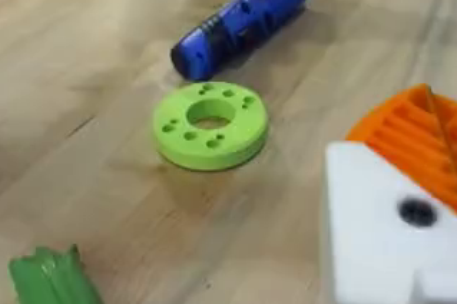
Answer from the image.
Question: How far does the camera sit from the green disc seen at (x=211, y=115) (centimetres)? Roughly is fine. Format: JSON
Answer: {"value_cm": 43}

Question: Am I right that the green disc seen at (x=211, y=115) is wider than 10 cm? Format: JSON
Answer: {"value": false}

